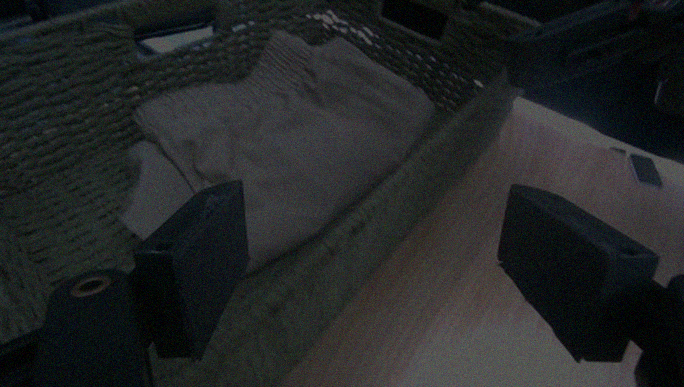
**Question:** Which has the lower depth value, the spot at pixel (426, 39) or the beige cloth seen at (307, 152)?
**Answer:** the beige cloth seen at (307, 152)

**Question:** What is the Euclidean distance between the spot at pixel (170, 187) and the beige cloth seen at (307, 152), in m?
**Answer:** around 0.111 metres

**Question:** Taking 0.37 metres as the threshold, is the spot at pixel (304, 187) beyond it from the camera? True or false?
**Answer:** false

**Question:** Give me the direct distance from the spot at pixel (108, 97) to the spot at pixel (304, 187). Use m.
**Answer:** around 0.181 metres

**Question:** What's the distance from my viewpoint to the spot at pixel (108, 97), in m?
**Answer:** around 0.289 metres

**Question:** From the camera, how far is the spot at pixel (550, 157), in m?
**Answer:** around 0.356 metres

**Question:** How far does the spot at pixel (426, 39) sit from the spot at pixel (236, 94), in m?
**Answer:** around 0.197 metres

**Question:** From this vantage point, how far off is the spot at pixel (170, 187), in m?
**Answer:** around 0.241 metres

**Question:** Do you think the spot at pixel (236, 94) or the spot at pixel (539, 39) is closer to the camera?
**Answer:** the spot at pixel (539, 39)

